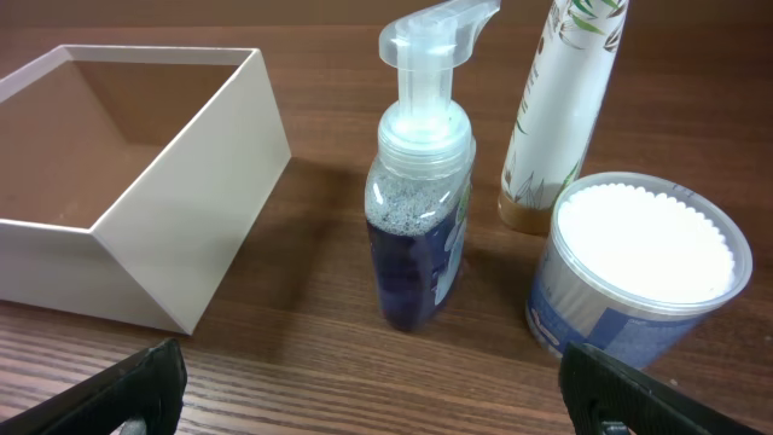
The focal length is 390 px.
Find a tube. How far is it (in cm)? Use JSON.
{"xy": [556, 110], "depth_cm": 21.1}
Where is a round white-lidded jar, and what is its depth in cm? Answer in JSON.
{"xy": [640, 272], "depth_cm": 16.4}
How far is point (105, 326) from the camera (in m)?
0.26
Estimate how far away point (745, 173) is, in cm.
31.3
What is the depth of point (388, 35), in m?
0.14
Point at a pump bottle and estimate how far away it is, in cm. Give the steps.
Position in the image: (422, 210)
Edge pixels: (377, 154), (472, 169)
Apparent size = √((472 - 377)² + (169 - 154)²) = 96 px
Actual size ≈ 4.4 cm
Depth = focal length · actual size / apparent size = 390 · 4.4 / 96 = 17.9 cm
